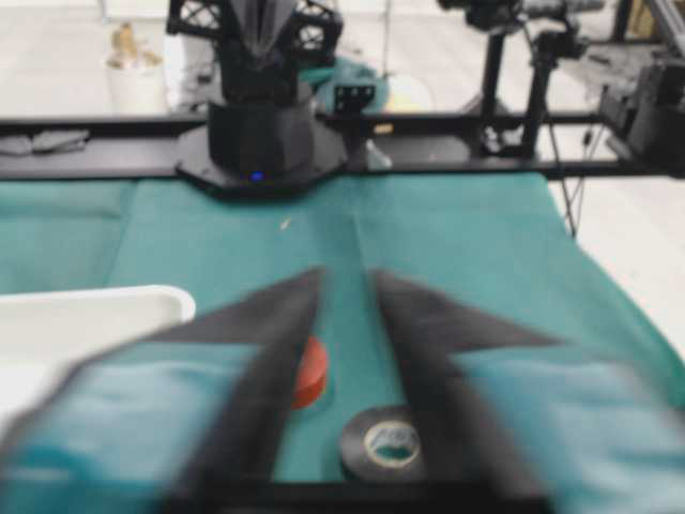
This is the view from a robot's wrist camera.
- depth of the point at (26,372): 50.9cm.
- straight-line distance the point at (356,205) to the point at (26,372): 40.2cm.
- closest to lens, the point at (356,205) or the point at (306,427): The point at (306,427).
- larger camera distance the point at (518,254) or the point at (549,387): The point at (518,254).
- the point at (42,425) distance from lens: 9.0cm.
